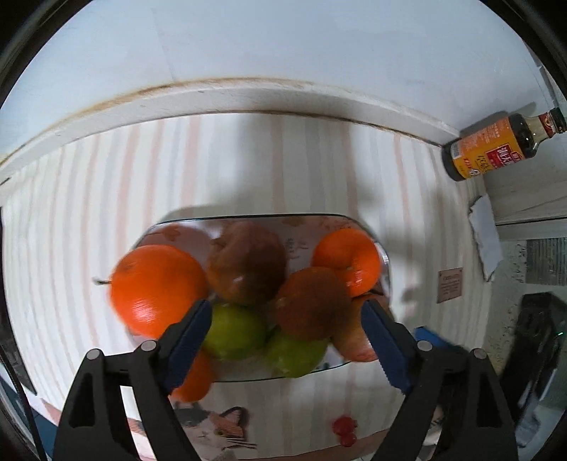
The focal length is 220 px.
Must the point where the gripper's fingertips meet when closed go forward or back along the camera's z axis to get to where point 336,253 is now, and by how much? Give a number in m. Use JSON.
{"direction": "forward", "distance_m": 0.042}

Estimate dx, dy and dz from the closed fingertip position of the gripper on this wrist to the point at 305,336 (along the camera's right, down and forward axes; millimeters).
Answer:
(14, 29, 4)

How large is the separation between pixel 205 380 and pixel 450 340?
1.225ft

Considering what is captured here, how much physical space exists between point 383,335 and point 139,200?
0.798 feet

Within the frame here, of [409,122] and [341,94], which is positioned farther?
[409,122]

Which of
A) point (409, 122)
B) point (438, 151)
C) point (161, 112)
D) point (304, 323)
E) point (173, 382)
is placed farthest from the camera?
point (438, 151)

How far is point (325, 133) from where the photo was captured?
0.232m

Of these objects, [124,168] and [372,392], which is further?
[372,392]

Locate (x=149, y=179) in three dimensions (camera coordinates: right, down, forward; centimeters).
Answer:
(-14.6, -6.6, 19.5)

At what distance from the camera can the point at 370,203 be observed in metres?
0.238

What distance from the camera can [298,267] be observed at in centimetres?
21.2

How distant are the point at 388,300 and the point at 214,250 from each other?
0.179 meters

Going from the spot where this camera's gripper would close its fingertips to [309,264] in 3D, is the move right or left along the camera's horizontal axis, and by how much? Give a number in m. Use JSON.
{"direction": "right", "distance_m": 0.024}

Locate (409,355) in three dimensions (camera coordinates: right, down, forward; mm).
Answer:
(47, 44, 64)

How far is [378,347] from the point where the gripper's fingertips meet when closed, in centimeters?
6.4

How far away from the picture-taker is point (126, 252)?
0.615 ft

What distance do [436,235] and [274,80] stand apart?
28.8 centimetres

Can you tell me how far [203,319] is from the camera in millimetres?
99

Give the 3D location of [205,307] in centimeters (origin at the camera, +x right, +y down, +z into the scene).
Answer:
(-4.1, 3.4, 10.2)

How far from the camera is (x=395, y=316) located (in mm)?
240

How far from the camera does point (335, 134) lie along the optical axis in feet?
0.768

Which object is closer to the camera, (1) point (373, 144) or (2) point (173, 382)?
(2) point (173, 382)

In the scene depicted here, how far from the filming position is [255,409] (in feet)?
0.668

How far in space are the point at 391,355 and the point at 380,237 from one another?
187 mm

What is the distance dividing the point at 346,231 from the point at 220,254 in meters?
0.105

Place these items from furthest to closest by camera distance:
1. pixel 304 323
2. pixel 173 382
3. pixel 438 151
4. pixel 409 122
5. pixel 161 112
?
pixel 438 151 > pixel 409 122 > pixel 161 112 > pixel 304 323 > pixel 173 382

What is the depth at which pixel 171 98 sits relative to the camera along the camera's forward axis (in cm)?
16.9
